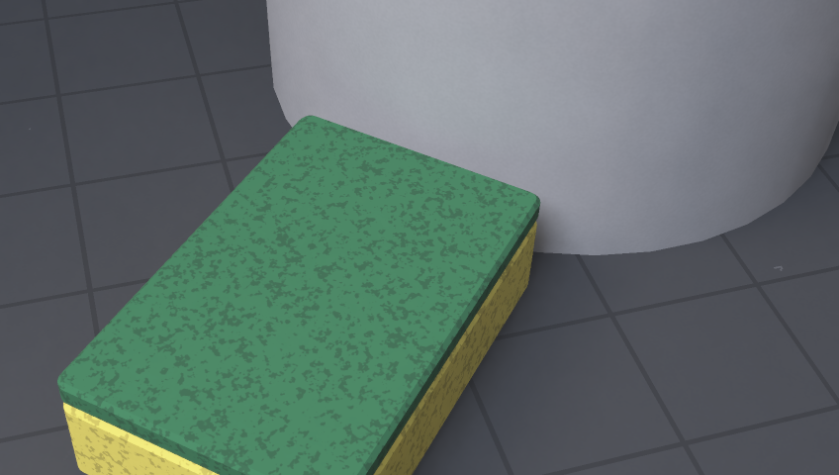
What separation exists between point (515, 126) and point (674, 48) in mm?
39

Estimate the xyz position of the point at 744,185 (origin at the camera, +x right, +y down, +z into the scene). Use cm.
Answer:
(8.0, -1.3, 30.1)

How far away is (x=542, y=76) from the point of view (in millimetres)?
266

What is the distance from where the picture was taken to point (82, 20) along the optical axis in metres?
0.366

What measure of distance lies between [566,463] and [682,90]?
8.5 centimetres

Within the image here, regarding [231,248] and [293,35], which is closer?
[231,248]

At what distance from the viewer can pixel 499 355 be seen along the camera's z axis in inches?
10.95

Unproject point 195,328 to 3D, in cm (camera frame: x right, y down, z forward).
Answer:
(-4.4, 1.8, 24.1)

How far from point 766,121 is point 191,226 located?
0.141 m

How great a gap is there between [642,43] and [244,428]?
114 mm

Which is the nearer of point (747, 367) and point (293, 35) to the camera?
point (747, 367)

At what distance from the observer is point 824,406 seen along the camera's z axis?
0.891ft

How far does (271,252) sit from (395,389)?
0.146 ft

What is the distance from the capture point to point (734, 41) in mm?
262

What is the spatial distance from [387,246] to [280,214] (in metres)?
0.025

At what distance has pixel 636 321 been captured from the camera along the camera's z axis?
28.8 centimetres

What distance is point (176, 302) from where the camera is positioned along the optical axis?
0.807 ft

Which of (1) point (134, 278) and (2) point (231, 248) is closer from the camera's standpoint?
(2) point (231, 248)

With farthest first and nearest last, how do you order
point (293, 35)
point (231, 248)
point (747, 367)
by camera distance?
point (293, 35), point (747, 367), point (231, 248)

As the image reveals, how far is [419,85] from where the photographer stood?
0.279m

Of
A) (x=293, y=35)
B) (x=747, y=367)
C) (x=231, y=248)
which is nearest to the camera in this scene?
(x=231, y=248)

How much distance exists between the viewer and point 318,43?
29.7cm

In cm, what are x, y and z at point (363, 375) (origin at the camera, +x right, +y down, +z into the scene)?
(-1.1, 2.6, 23.5)
